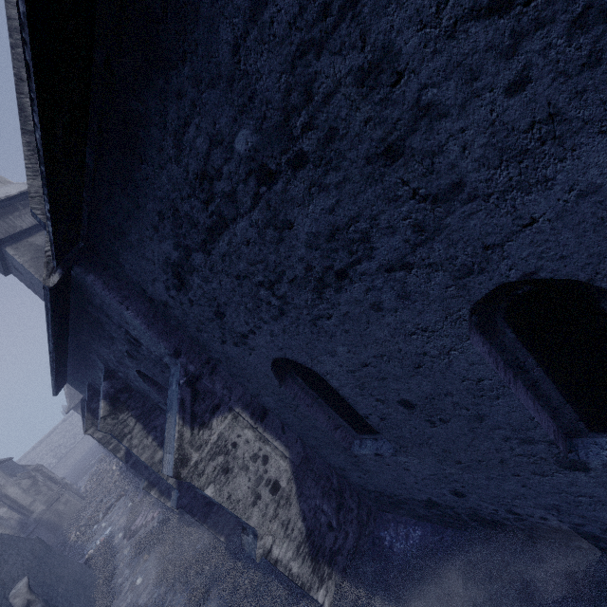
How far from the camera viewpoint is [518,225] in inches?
69.6

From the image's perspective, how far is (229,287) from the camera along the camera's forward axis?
357 cm

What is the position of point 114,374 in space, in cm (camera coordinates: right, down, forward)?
(-499, 186, 801)

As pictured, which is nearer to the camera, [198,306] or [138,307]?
[198,306]

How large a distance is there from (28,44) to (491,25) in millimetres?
2520

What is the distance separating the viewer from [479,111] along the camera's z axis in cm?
152

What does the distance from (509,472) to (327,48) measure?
4231mm

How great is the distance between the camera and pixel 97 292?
4711mm

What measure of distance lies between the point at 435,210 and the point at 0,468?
37.0m

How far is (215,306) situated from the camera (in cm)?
400

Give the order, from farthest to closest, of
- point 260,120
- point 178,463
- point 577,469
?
point 178,463
point 577,469
point 260,120

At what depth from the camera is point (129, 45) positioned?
2180mm

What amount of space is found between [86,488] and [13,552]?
22495 mm

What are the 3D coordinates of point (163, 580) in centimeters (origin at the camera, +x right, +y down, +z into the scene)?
(-422, 838, 916)

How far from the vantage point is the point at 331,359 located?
3537 mm

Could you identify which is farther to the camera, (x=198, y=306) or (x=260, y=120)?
(x=198, y=306)

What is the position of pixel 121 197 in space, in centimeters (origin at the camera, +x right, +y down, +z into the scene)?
(-204, -119, 341)

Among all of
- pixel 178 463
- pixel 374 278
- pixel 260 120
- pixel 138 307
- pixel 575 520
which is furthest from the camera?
pixel 138 307

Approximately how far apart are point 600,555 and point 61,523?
3463cm

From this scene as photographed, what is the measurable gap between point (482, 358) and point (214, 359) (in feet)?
13.2

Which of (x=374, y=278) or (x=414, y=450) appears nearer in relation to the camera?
(x=374, y=278)

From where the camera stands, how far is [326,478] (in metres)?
5.77

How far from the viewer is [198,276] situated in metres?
3.72
